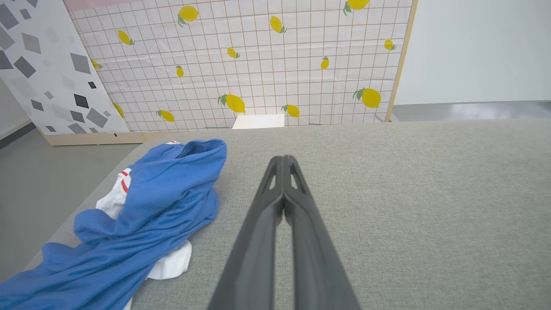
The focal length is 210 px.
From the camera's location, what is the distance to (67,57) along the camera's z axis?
83.5 cm

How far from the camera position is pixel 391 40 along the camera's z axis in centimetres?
75.8

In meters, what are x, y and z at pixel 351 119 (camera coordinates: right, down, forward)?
(0.348, -0.128, 0.955)

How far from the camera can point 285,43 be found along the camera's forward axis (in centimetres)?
78.3

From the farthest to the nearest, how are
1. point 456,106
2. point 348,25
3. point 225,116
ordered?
point 456,106 > point 225,116 > point 348,25

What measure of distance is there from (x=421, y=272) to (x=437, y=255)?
0.027 meters

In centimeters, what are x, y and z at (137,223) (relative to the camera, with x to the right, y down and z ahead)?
(-13.2, 7.4, 19.7)

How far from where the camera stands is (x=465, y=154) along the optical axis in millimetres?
319

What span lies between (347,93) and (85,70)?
44.39 inches

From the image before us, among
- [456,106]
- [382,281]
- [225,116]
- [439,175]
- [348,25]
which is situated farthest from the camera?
[456,106]

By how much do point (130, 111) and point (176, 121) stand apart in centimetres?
22.1

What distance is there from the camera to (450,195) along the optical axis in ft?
0.834

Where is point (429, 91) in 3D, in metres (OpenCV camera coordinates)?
(0.779, -0.279, 1.031)

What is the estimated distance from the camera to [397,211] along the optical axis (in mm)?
243

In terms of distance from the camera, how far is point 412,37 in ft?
2.928

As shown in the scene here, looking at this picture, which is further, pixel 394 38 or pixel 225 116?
pixel 225 116

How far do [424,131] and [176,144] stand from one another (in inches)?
17.96

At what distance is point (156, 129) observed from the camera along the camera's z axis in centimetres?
104.0

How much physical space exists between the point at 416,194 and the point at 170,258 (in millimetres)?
294

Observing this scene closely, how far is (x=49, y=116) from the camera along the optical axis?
3.364ft

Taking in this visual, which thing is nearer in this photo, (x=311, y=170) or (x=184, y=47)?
(x=311, y=170)

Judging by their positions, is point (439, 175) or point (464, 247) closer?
point (464, 247)

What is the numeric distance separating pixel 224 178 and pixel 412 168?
27.6 centimetres
